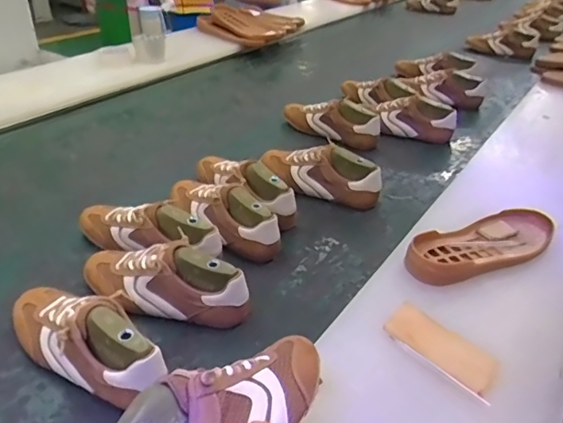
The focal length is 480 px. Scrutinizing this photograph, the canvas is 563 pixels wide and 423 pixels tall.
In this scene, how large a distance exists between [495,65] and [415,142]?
777 mm

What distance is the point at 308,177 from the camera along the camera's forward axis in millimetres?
883

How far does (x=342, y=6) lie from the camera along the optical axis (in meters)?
2.56

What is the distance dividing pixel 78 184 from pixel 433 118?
774mm

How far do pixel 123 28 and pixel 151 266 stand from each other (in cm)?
150.4

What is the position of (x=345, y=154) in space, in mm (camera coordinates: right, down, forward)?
(114, -102, 851)

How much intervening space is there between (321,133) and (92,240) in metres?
0.59

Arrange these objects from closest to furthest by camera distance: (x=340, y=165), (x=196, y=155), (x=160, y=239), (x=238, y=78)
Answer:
(x=160, y=239), (x=340, y=165), (x=196, y=155), (x=238, y=78)

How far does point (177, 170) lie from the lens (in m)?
0.96

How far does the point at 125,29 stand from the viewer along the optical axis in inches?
71.75

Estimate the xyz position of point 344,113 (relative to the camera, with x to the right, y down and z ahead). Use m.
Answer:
(0.141, -0.219, 1.062)

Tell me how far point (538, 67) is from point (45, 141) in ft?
4.66

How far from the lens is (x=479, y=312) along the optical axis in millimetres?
605

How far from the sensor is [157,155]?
101.7 cm

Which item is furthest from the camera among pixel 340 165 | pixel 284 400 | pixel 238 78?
pixel 238 78

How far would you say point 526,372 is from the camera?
1.728 feet

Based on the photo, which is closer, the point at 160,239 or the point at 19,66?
the point at 160,239

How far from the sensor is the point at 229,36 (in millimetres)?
1680

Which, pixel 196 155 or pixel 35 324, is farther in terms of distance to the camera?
pixel 196 155

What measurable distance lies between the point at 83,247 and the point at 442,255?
21.29 inches

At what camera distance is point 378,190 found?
0.86m

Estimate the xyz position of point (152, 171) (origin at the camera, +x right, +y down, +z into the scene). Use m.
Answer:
(-0.260, -0.081, 0.960)

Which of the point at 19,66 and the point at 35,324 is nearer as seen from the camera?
the point at 35,324
